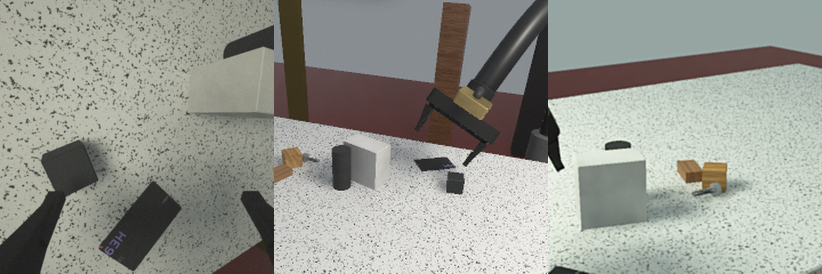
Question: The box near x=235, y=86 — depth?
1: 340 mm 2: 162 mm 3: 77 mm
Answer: 2

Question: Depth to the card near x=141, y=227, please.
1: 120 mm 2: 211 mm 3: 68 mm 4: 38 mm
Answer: 2

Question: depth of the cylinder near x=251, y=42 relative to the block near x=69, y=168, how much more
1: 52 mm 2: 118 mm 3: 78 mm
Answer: 1

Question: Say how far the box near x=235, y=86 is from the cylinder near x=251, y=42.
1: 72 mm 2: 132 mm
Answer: 1

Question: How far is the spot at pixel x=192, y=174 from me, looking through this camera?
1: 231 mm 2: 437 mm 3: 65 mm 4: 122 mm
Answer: 1

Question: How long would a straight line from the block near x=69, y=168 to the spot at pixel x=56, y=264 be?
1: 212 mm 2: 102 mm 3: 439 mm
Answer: 2

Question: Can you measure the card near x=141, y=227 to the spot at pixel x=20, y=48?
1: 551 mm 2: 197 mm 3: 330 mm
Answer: 2

